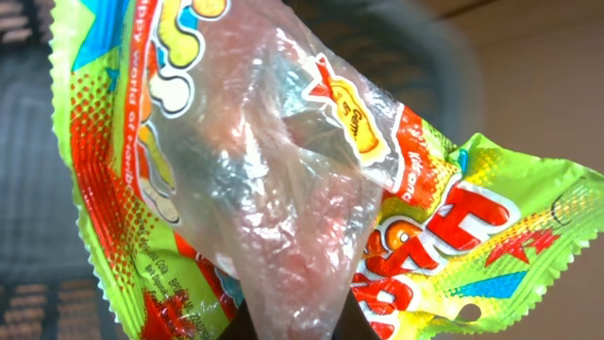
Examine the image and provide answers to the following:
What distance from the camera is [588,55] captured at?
0.433 m

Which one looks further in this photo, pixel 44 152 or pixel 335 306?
pixel 44 152

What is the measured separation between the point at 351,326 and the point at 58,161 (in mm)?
356

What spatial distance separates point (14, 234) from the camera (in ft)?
0.924

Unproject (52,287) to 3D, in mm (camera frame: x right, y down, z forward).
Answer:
(-234, 109, 283)

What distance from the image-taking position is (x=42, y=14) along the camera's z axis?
0.826 ft

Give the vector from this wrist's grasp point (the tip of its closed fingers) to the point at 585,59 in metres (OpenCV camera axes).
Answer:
(0.406, -0.192, 0.340)

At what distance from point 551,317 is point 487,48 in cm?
44.5

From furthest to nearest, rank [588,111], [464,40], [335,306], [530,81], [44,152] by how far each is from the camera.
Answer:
1. [464,40]
2. [530,81]
3. [588,111]
4. [44,152]
5. [335,306]

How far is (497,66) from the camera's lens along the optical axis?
20.78 inches

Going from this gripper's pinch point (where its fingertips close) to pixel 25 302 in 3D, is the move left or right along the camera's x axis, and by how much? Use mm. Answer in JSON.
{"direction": "left", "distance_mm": 240}

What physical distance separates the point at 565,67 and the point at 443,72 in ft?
0.637

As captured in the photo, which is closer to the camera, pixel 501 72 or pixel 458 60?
pixel 501 72

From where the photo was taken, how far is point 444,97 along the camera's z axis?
1.974ft

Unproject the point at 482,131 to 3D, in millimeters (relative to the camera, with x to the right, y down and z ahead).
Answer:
(318, -69, 539)

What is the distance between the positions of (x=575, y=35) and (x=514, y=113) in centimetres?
12.8

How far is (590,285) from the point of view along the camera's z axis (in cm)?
41.1

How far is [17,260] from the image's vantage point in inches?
11.08

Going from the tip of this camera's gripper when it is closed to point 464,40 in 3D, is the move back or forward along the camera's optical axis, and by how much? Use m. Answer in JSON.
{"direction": "forward", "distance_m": 0.449}

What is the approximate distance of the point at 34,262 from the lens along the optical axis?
288 mm

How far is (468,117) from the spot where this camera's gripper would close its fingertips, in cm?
57.3

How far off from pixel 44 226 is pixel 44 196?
0.093ft

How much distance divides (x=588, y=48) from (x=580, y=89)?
5.7cm

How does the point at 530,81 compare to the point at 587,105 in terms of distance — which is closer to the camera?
the point at 587,105

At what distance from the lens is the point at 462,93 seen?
1.884 feet

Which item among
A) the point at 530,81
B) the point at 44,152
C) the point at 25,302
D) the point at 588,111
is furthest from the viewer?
the point at 530,81

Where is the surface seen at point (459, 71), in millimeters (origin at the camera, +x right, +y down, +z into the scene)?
(298, -190, 582)
